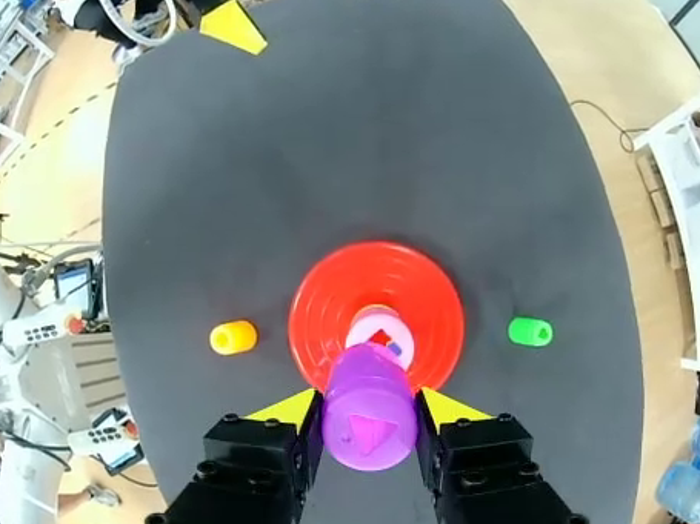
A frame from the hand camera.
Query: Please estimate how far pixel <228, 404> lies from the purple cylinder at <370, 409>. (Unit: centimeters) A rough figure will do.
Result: roughly 30 cm
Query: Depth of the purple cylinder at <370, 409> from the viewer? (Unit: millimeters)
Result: roughly 89 mm
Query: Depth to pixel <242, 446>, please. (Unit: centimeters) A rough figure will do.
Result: roughly 8 cm
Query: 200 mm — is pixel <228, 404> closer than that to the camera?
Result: no
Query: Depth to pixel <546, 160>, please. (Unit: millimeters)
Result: roughly 332 mm
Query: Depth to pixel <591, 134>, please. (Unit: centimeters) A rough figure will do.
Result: roughly 104 cm
